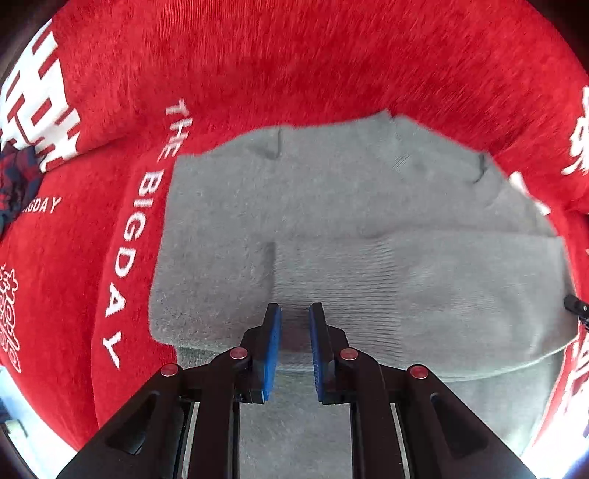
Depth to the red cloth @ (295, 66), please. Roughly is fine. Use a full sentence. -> The red cloth @ (295, 66) is at a depth of 16 cm.
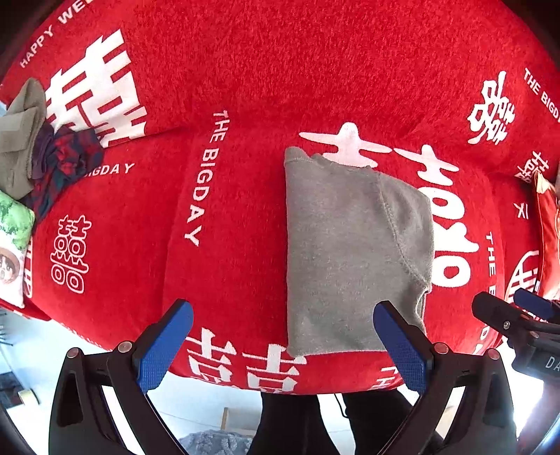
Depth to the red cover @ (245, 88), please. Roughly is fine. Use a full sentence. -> The red cover @ (245, 88) is at a depth of 30 cm.
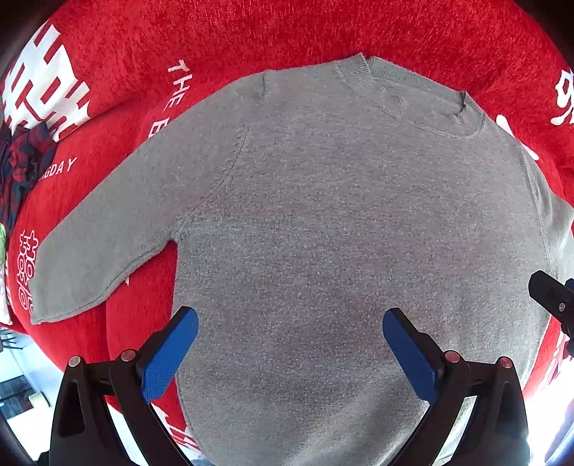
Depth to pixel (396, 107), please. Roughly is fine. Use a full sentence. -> Pixel (396, 107) is at a depth of 24 cm.
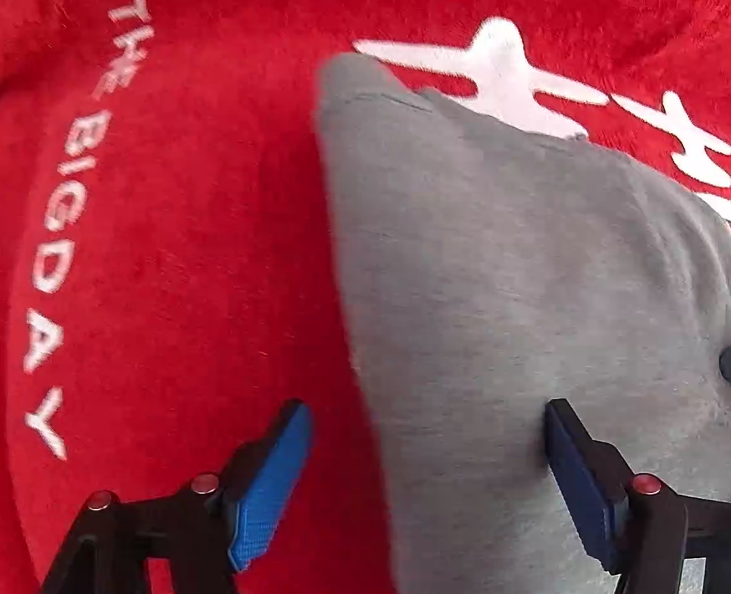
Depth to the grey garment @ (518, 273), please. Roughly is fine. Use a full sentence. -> The grey garment @ (518, 273) is at a depth of 12 cm.
